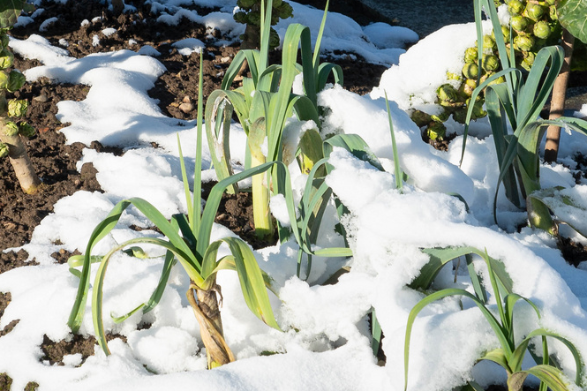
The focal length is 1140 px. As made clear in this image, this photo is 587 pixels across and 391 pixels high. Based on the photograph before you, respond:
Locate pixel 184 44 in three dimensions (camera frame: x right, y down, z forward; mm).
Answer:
(-342, -471, 3536)

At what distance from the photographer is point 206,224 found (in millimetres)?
1965

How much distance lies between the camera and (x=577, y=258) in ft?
8.53

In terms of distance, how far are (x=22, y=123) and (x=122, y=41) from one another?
0.86 metres

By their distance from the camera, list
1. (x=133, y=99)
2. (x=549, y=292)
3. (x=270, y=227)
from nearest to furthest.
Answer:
1. (x=549, y=292)
2. (x=270, y=227)
3. (x=133, y=99)

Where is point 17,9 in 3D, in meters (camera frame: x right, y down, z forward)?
(-0.62, -0.42, 2.53)

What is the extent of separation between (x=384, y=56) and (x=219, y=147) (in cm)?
100

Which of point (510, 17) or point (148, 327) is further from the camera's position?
point (510, 17)

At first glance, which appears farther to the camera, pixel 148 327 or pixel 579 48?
pixel 579 48

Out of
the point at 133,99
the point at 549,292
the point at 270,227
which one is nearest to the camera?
the point at 549,292

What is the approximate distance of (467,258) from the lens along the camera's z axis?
2114 mm

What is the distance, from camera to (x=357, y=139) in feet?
7.38

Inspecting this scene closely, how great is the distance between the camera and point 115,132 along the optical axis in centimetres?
300

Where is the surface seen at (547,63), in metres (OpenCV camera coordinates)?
(0.54, -0.28, 2.40)

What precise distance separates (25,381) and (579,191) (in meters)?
1.32

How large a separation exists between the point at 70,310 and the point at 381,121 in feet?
2.45

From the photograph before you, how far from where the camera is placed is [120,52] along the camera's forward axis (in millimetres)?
3460

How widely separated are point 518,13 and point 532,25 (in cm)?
4

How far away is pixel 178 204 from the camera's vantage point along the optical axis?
8.67 ft

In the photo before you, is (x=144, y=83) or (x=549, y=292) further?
(x=144, y=83)

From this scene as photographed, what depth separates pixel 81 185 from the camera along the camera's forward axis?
2.81 metres

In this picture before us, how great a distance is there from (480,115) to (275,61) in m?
0.68

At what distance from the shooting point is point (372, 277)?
2202mm
